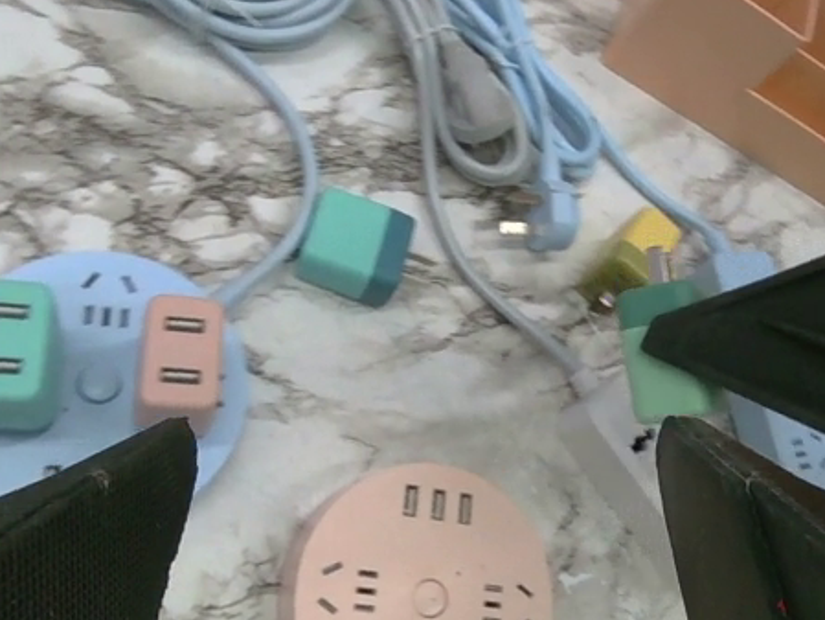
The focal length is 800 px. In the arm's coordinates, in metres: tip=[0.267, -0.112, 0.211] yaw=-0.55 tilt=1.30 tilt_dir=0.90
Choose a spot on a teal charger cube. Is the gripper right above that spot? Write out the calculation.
Teal charger cube: at (351, 260)
Spot straight below the gripper: (249, 561)
Offset right in the picture: about 0.027 m
Offset up in the picture: about 0.126 m
Picture right, in the arm's axes = (cos(yaw), sin(yaw)) = (cos(-0.55), sin(-0.55)) = (0.853, -0.523)
Picture up, in the arm's axes = (-sin(yaw), cos(yaw)) = (0.523, 0.853)
Move = offset right * picture right + offset up * picture up = 0.027 * (0.853, -0.523) + 0.126 * (0.523, 0.853) = (0.089, 0.093) m
New position = tip + move = (0.267, -0.112) + (0.089, 0.093) = (0.356, -0.019) m
Length of the move = sqrt(0.089^2 + 0.093^2) = 0.129 m
Lined up (within 0.02 m)? 0.129 >= 0.02, so no
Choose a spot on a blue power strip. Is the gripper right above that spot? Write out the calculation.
Blue power strip: at (103, 284)
Spot straight below the gripper: (249, 561)
Offset right in the picture: about -0.070 m
Offset up in the picture: about 0.097 m
Picture right, in the arm's axes = (cos(yaw), sin(yaw)) = (cos(-0.55), sin(-0.55)) = (0.853, -0.523)
Picture up, in the arm's axes = (-sin(yaw), cos(yaw)) = (0.523, 0.853)
Move = offset right * picture right + offset up * picture up = -0.070 * (0.853, -0.523) + 0.097 * (0.523, 0.853) = (-0.009, 0.119) m
New position = tip + move = (0.267, -0.112) + (-0.009, 0.119) = (0.258, 0.007) m
Length of the move = sqrt((-0.009)^2 + 0.119^2) = 0.119 m
Lined up (within 0.02 m)? 0.119 >= 0.02, so no
